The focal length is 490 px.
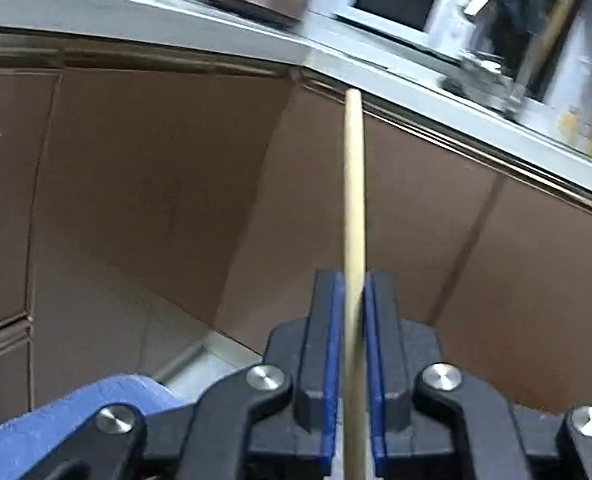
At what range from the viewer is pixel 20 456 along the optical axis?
0.331 metres

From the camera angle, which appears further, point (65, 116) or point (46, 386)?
point (46, 386)

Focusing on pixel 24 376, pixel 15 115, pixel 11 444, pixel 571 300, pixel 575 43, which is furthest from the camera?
pixel 575 43

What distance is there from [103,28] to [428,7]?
1.117 meters

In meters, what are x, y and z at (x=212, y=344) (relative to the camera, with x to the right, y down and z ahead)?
(-0.216, 0.272, 1.216)

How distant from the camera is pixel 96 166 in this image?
0.535 m

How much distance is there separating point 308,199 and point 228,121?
0.927 ft

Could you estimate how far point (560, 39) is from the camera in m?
1.158

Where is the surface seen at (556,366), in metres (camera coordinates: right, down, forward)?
(0.536, 0.290, 0.897)

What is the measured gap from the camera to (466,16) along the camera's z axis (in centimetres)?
101.5

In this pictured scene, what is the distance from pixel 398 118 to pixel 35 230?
2.190ft

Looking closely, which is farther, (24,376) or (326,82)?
(326,82)

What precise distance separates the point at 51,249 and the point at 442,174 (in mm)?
684

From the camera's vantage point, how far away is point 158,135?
619 millimetres

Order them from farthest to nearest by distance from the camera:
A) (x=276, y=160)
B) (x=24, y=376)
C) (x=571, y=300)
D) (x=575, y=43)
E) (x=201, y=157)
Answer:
(x=575, y=43), (x=276, y=160), (x=571, y=300), (x=201, y=157), (x=24, y=376)

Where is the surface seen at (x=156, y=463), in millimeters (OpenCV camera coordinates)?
(-23, 37, 71)

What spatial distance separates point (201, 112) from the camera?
2.262 ft

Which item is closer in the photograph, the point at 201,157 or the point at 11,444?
the point at 11,444

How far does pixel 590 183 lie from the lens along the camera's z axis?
2.518 feet

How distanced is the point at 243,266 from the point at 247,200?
173mm

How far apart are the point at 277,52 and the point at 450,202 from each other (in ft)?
1.407

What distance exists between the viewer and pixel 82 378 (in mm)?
717

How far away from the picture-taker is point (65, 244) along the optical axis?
0.550 metres
